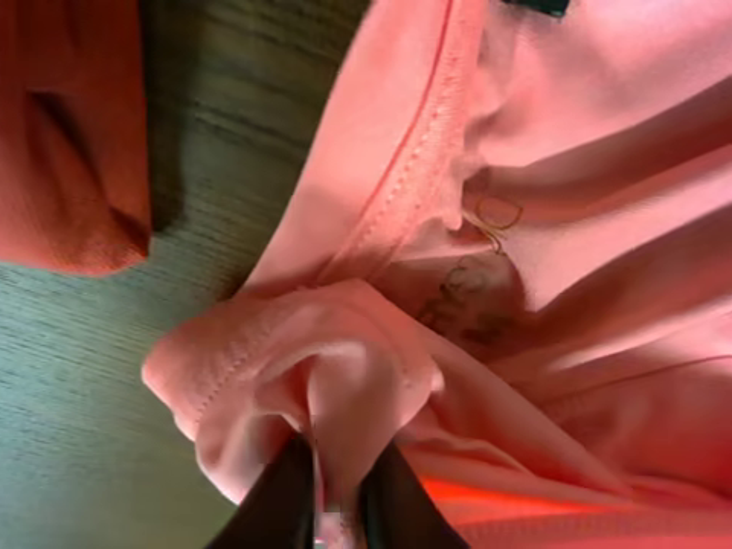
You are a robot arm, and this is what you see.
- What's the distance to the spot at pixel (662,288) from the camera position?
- ~4.0 inches
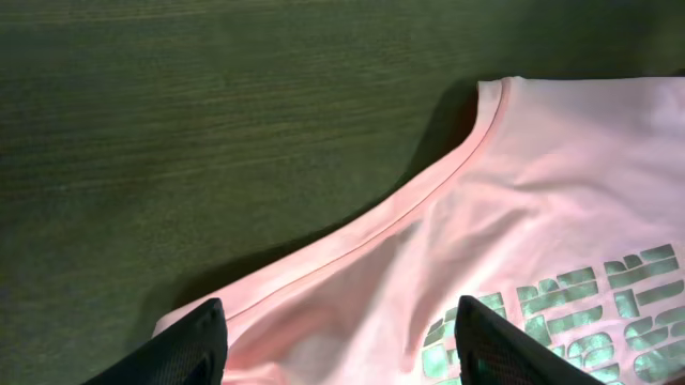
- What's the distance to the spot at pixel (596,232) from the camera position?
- ~10.0 inches
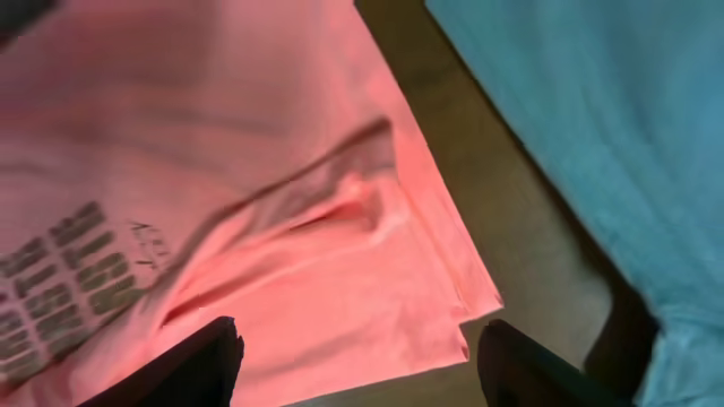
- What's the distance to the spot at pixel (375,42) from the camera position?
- ~8.5 inches
